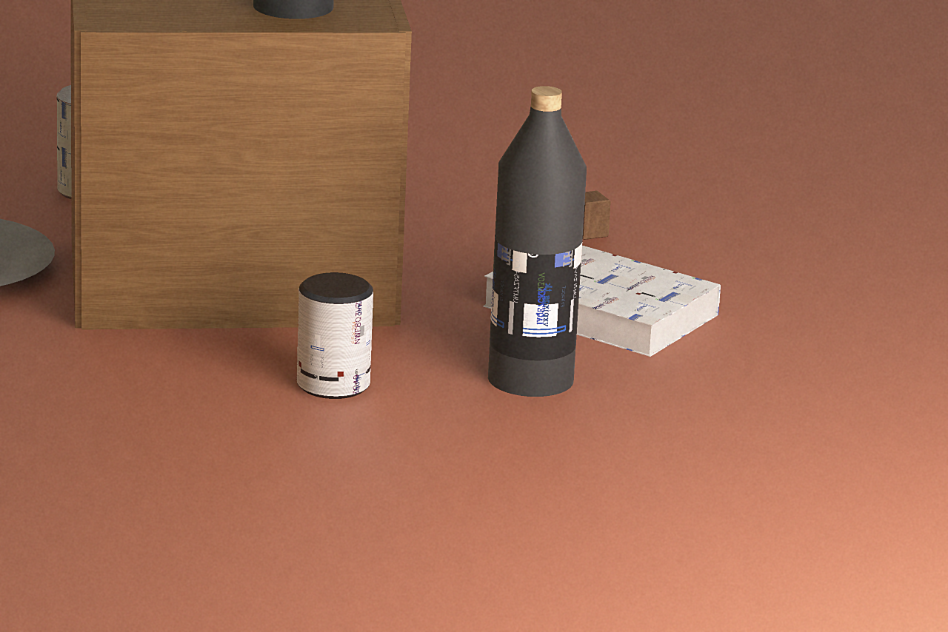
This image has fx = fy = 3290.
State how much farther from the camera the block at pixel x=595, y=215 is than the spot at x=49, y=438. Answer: 53 centimetres
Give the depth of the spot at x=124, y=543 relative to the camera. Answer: 299 centimetres
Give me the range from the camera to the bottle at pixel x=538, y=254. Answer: 326 centimetres
